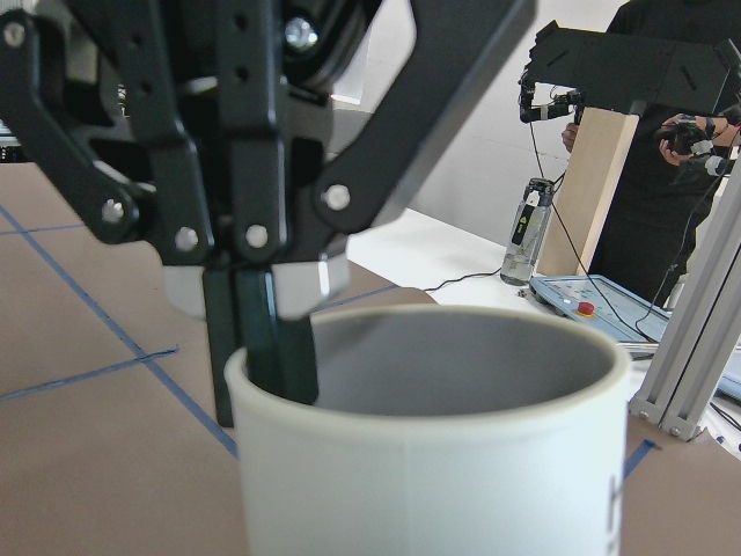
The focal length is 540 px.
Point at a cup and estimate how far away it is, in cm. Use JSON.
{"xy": [461, 433], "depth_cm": 9.4}
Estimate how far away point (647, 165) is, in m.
1.422
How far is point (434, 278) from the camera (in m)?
1.173
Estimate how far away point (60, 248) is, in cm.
76.0
